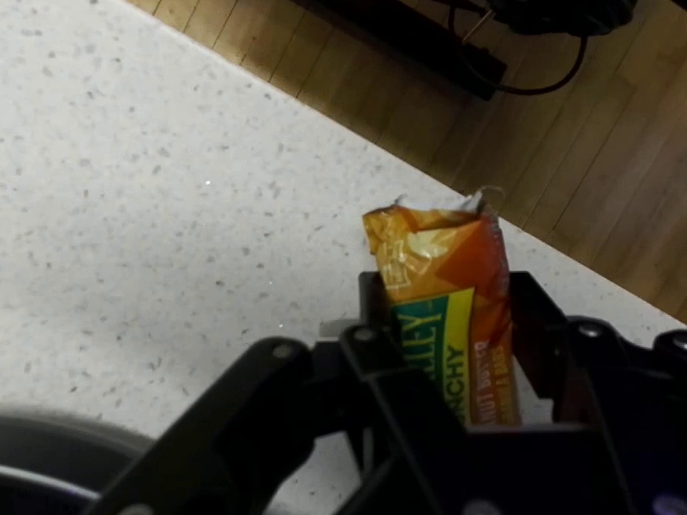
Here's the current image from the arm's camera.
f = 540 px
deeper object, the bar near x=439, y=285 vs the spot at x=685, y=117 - the spot at x=685, y=117
